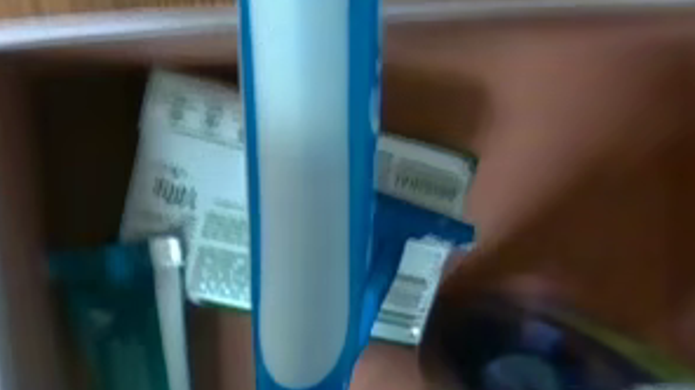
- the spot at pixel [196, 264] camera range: 19 cm
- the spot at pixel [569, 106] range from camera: 24 cm
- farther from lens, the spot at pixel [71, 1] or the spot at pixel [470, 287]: the spot at pixel [470, 287]
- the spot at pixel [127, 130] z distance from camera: 21 cm
